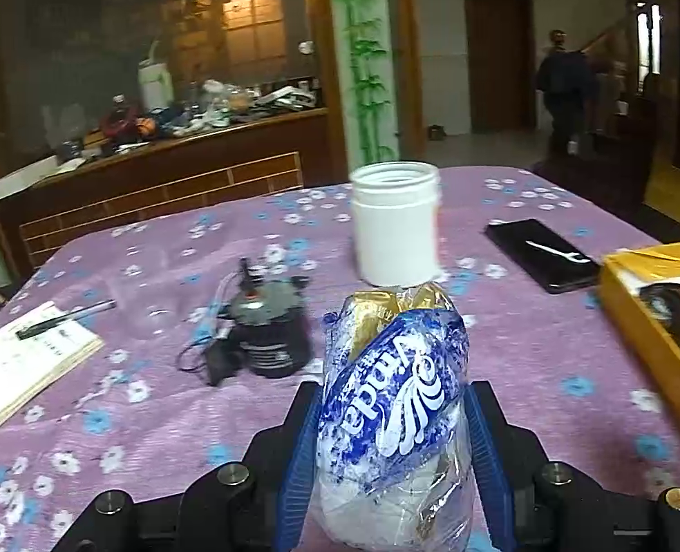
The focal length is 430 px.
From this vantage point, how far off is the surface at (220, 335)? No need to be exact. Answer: About 33 cm.
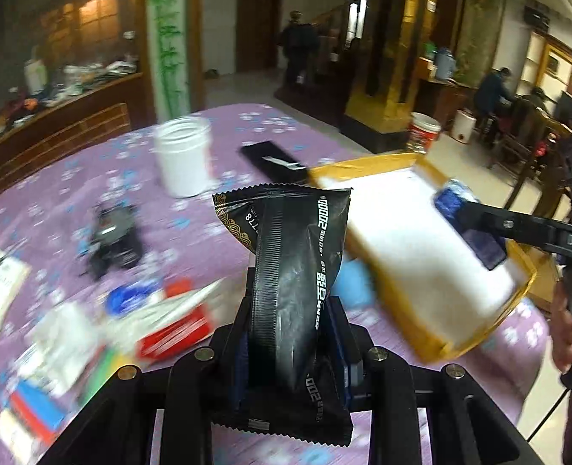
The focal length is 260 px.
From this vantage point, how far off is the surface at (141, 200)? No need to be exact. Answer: About 37 cm.
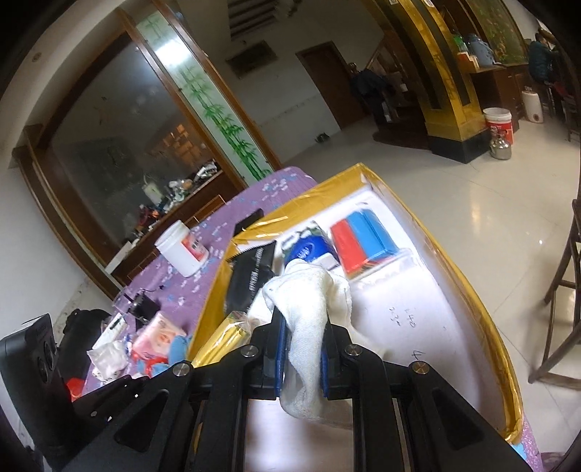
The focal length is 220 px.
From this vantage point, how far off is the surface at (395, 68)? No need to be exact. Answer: About 229 cm.
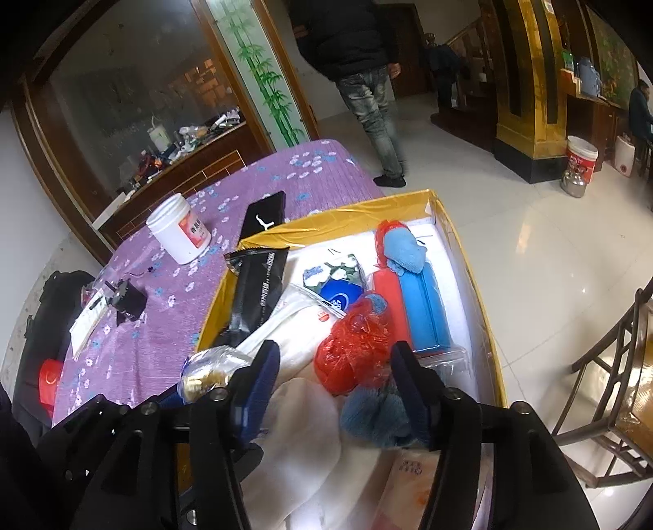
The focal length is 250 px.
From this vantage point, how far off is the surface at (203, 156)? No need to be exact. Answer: About 101 cm.
